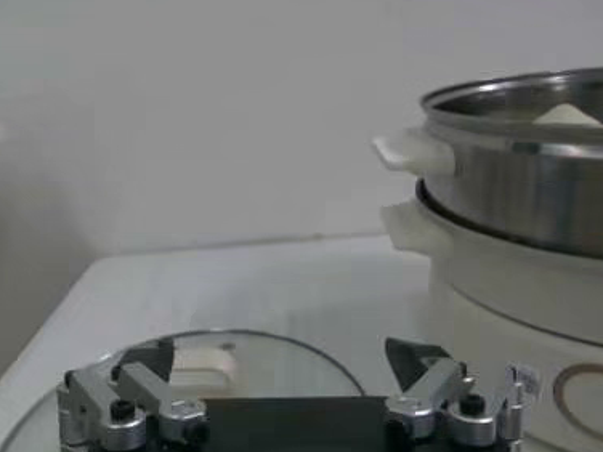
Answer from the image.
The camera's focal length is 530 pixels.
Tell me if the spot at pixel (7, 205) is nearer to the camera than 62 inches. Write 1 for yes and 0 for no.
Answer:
1
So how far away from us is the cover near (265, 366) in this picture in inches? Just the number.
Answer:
18.4
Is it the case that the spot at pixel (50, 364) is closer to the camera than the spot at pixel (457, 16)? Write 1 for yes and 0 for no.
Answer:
1
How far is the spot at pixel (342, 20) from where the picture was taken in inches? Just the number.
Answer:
25.9
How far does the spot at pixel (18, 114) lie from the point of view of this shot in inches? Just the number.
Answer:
26.2
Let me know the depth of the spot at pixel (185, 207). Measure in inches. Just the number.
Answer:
28.5
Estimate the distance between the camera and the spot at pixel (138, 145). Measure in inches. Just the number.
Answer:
27.2
